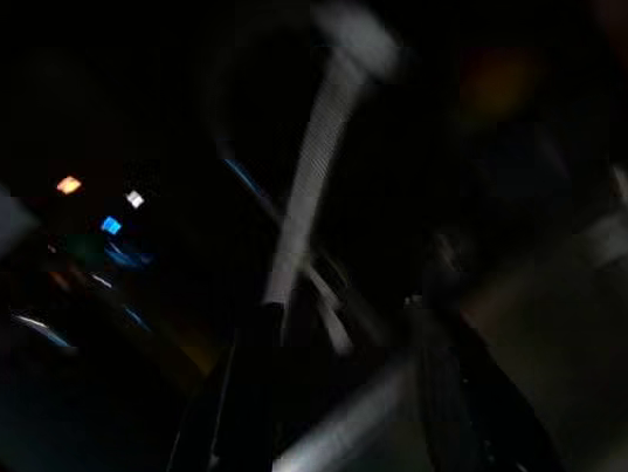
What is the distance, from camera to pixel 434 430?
3.41 inches

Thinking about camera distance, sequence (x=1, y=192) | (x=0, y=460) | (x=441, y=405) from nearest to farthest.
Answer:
(x=441, y=405)
(x=0, y=460)
(x=1, y=192)

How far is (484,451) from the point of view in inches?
2.69

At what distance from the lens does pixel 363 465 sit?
16.45 inches

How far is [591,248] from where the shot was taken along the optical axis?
16.43 inches

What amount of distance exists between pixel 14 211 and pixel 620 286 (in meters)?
0.573

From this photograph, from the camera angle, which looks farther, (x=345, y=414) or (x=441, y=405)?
(x=345, y=414)

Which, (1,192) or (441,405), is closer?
(441,405)

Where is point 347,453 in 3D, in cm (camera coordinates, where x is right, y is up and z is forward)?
(3.1, -19.6, 42.1)

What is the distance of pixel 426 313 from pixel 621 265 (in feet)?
1.251

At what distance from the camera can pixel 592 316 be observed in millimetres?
415

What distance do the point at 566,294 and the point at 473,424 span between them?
40.1 cm

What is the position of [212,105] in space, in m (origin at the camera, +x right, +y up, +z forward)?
(-0.100, 0.127, 0.466)

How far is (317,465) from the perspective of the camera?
421 millimetres

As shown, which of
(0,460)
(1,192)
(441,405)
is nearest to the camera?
(441,405)

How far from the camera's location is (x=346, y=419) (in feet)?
1.426

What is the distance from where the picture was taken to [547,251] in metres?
0.438

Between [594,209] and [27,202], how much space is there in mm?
548

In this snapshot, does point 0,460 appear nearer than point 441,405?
No

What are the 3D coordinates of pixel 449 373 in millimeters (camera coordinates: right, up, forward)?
(24, -24, 83)

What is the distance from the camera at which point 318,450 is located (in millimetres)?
428

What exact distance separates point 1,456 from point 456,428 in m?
0.423

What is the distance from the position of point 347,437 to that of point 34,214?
37.9 cm
